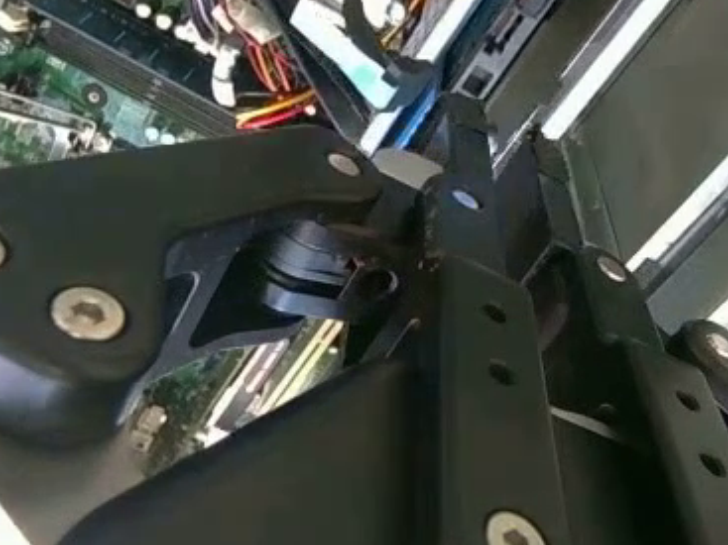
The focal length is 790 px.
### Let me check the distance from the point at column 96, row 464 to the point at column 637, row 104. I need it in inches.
11.3

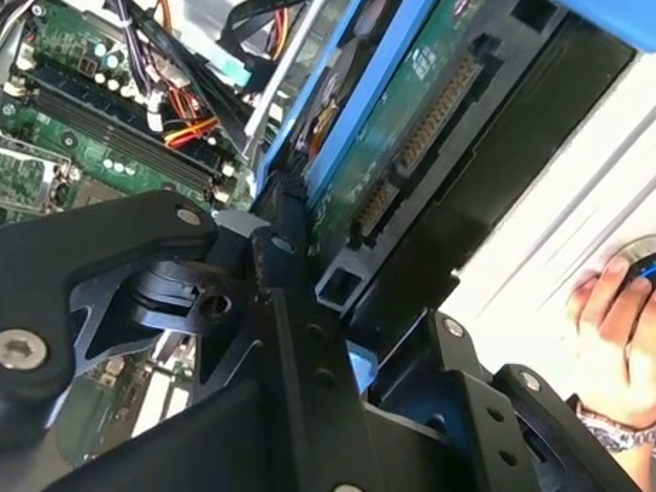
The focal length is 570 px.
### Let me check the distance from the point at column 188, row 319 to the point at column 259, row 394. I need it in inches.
1.3

